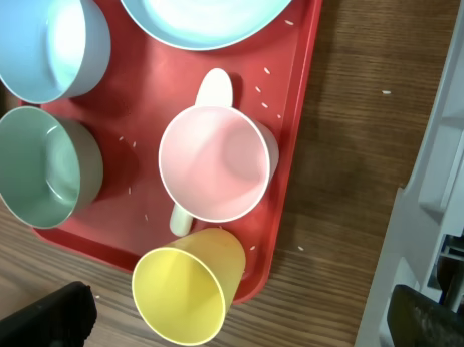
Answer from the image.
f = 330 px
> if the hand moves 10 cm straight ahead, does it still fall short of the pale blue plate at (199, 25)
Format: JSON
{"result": true}
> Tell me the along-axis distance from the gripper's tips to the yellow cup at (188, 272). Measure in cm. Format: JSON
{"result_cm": 16.2}
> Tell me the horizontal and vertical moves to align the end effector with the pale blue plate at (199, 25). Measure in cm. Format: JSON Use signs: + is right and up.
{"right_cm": -3.4, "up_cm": 7.6}
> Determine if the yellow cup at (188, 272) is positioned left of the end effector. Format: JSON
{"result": true}
